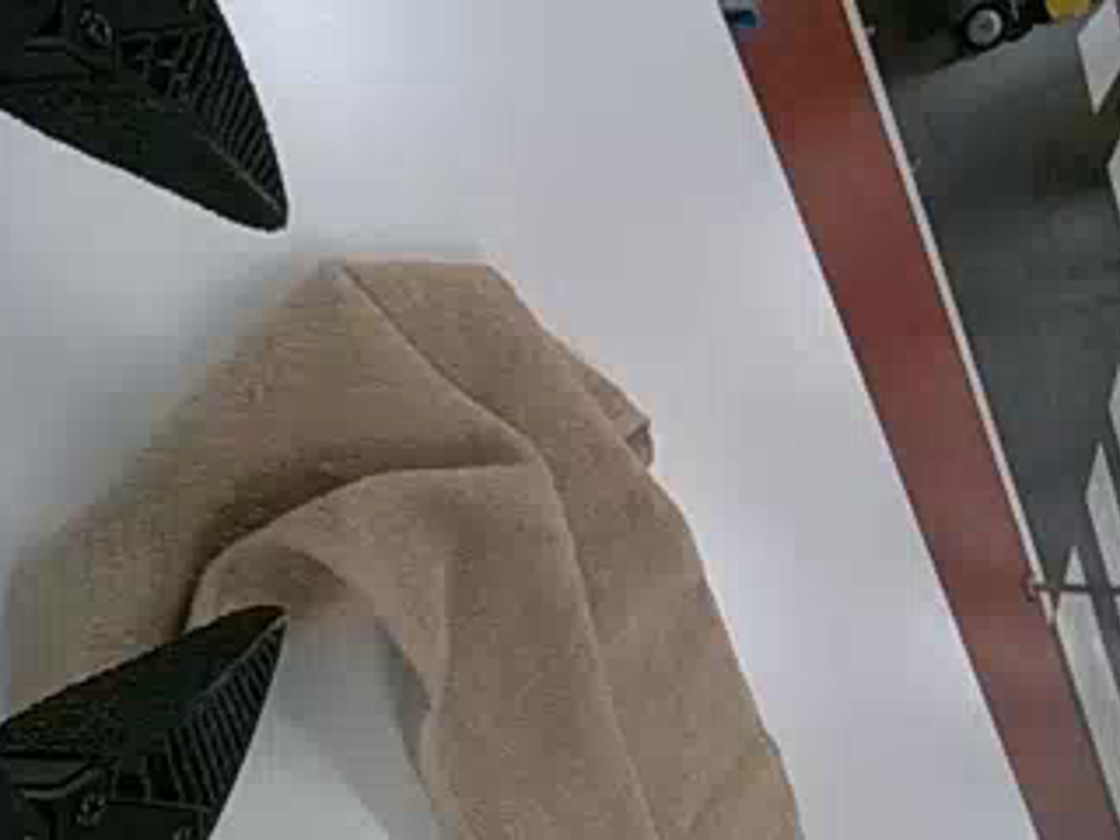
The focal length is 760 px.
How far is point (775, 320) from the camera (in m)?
0.481
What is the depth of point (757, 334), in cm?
46.6
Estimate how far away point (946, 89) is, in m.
3.222
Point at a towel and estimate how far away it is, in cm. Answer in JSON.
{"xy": [390, 470], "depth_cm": 27.8}
